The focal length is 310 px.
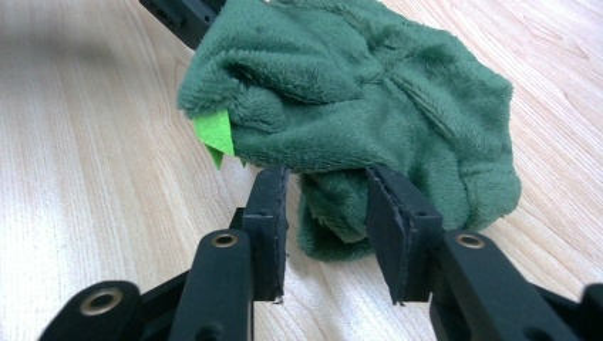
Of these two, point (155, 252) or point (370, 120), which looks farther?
point (155, 252)

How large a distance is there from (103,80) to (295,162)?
0.587 feet

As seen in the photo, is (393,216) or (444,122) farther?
(444,122)

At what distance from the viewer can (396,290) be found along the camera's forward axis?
78 mm

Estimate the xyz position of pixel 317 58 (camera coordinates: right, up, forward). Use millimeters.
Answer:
(7, 47, 129)

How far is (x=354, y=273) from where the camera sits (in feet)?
0.49

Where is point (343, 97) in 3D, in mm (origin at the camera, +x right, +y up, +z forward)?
(18, 31, 131)

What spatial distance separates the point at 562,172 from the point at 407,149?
125mm

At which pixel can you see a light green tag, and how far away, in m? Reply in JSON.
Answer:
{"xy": [212, 134], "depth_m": 0.123}

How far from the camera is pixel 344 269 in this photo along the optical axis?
15.0cm

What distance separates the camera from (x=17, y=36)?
22.8cm

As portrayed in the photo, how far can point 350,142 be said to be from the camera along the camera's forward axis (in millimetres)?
115

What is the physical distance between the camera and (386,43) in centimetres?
15.3

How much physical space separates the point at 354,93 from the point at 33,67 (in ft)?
0.74

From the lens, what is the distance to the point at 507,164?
0.14 metres

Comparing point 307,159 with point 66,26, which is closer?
point 307,159

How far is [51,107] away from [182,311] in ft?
0.69

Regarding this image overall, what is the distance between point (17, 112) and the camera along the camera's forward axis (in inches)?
7.51
